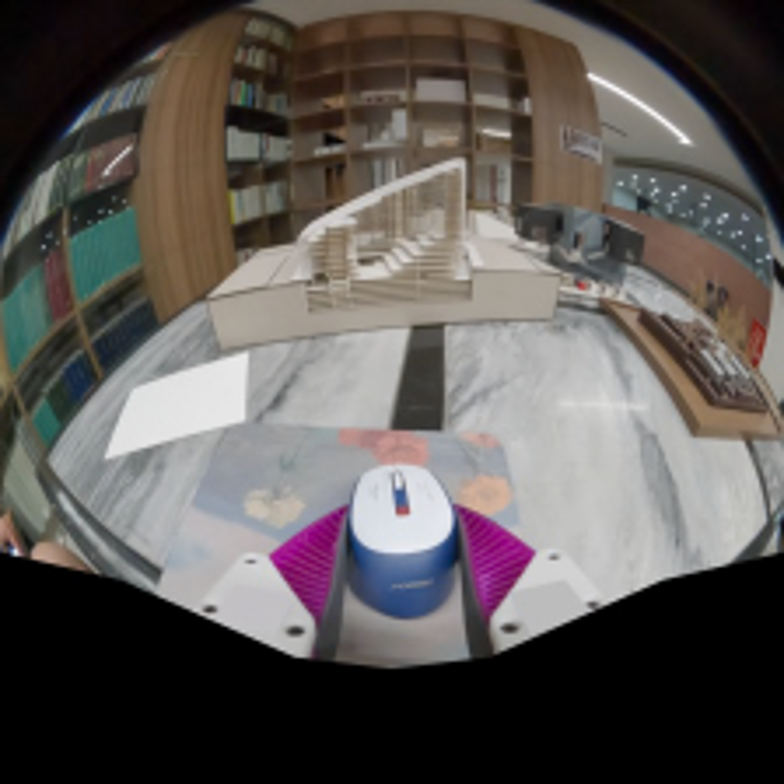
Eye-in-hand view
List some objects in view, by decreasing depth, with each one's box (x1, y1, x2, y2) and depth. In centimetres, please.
1. wooden bookshelf: [228, 14, 294, 252], 268.5 cm
2. black computer monitor: [514, 203, 564, 245], 61.5 cm
3. black computer monitor: [606, 220, 644, 266], 48.5 cm
4. white architectural model: [206, 158, 560, 350], 41.9 cm
5. white paper sheet: [105, 354, 248, 458], 31.3 cm
6. floral desk mat: [158, 424, 525, 665], 22.0 cm

